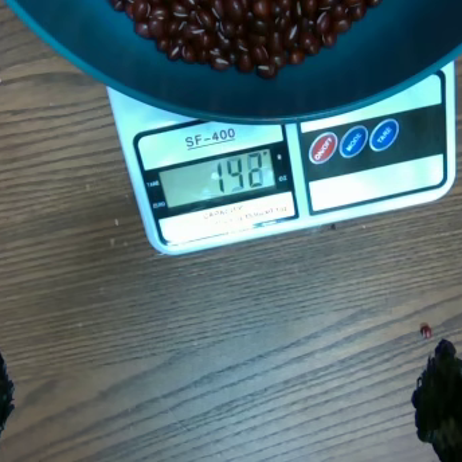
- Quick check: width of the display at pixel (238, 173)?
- Roughly 0.6 inches.
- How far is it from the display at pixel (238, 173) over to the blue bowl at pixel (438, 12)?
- Roughly 4.0 inches.
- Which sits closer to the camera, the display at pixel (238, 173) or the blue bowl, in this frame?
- The blue bowl.
